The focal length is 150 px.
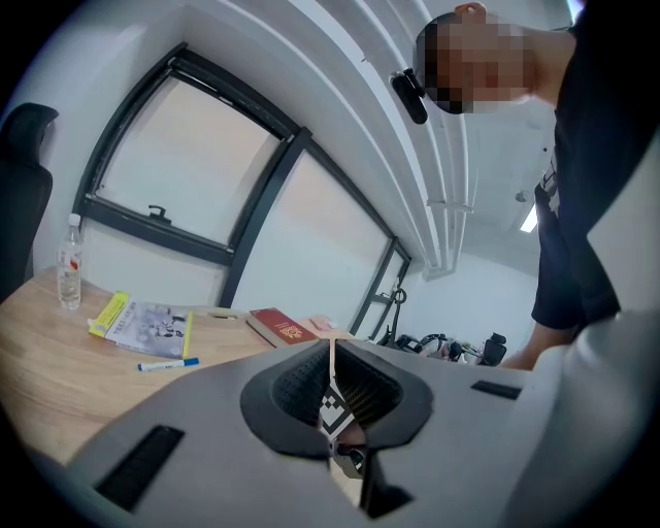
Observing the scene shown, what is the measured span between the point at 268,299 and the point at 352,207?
108.3 centimetres

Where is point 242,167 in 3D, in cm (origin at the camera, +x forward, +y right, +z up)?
(72.8, -48.9, 53.7)

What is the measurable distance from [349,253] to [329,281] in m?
0.35

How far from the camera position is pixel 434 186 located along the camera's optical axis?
3.526ft

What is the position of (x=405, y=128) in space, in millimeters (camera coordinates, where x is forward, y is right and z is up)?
(717, 461, 823)

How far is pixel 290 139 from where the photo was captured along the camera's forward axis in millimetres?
785

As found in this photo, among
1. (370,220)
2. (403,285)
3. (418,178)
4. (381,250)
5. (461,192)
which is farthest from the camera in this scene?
(403,285)

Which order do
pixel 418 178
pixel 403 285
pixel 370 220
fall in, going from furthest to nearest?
pixel 403 285, pixel 370 220, pixel 418 178

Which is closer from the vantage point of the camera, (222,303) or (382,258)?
(222,303)

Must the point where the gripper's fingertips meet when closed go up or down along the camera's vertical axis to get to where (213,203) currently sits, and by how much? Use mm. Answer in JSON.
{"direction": "up", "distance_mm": 373}

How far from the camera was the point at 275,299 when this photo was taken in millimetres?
1130

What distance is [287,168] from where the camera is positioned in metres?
0.82

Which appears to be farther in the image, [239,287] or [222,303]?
[239,287]

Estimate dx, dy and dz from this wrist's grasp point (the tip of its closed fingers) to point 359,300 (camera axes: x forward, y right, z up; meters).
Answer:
(1.890, 0.378, -0.444)

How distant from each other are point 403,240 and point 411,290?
41.38 inches

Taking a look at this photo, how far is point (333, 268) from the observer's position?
147.8cm

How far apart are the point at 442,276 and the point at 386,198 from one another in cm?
265.0

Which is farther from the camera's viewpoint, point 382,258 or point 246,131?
point 382,258

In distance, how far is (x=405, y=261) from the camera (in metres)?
2.65

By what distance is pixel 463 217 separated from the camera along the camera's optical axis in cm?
123.1

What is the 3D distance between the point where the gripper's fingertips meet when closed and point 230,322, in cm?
58.5

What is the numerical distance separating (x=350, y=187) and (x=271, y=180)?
720 mm

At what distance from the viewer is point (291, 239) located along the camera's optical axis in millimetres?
1087

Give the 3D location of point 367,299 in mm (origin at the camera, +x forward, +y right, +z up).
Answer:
(2068, 514, -502)

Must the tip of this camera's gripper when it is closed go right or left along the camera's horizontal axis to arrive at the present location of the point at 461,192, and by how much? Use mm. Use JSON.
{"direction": "right", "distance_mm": 1025}

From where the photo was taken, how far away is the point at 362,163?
1.01 m

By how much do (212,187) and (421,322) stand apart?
372.6 centimetres
